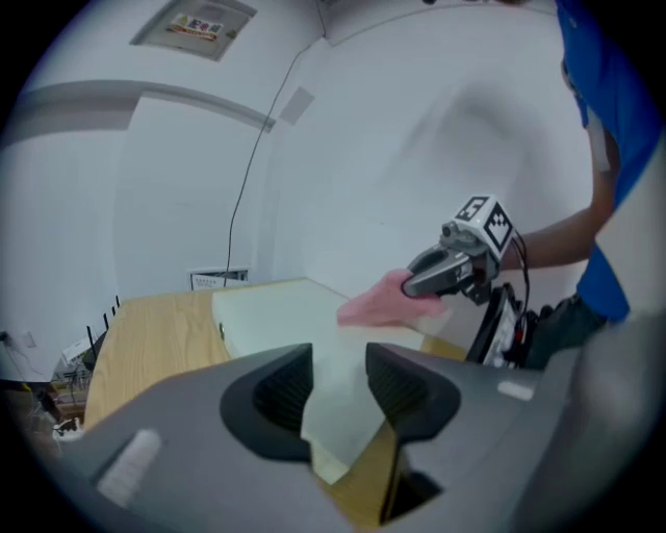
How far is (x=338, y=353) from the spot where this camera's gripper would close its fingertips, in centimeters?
9.2

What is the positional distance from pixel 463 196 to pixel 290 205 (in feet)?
2.17

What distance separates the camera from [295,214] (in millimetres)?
679

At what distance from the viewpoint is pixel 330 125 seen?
1.722 ft

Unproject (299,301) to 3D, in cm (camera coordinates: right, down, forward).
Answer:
(-7.2, 7.0, 30.1)

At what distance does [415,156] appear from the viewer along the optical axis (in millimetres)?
350

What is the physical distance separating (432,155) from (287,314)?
50.1cm

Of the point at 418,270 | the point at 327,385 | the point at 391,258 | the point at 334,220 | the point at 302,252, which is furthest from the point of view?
the point at 302,252

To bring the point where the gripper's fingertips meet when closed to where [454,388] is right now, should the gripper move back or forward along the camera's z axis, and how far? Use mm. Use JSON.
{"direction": "back", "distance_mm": 74}

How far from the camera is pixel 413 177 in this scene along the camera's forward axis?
0.36 metres

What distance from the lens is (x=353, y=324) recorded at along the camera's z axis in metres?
0.24

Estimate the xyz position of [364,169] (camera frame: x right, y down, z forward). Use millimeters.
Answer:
(91, -308, 450)

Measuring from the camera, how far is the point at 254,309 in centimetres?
23.9

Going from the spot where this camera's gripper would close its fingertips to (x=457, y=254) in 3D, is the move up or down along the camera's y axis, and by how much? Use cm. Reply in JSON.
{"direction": "up", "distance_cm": 7.0}

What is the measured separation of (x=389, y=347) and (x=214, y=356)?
0.26m

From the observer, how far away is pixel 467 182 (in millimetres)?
279

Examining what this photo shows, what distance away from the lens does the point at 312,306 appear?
291 millimetres

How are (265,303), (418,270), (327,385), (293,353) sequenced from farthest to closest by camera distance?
(265,303) → (418,270) → (327,385) → (293,353)

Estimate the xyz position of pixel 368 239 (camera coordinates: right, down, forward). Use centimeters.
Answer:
(9.7, -7.7, 45.4)

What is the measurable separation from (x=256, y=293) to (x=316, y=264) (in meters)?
0.32

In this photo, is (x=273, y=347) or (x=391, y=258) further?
(x=391, y=258)

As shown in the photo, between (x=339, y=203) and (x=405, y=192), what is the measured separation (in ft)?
0.73

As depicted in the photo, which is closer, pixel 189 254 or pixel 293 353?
pixel 293 353

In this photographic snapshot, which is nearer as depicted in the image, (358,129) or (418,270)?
(418,270)

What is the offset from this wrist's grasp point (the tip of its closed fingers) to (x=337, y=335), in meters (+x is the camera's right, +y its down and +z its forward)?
(-0.006, 0.049, 0.108)

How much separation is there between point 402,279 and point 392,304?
4.1 cm

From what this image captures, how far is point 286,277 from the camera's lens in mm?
740
